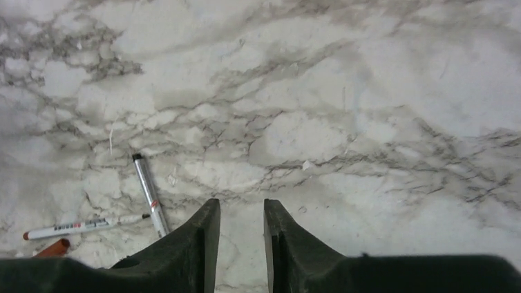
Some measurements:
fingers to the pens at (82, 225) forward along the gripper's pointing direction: 2.2 in
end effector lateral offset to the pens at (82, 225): left by 6.0 in
